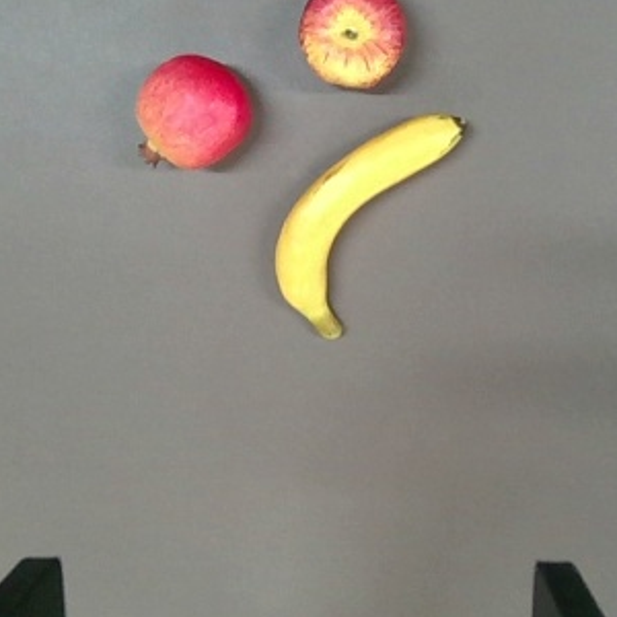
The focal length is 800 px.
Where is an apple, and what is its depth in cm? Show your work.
Pixel: (352, 19)
Opposite edges: (299, 32), (404, 32)
Size in pixels = 404 − 299 = 105 px
Real size ≈ 7.0 cm
Distance from the camera = focal length × real size / size in pixels = 800 × 7.0 / 105 = 53.3 cm
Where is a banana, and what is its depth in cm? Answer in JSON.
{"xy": [416, 142], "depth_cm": 56.9}
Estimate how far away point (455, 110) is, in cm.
59.7
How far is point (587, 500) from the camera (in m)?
0.65
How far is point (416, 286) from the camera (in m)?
0.63
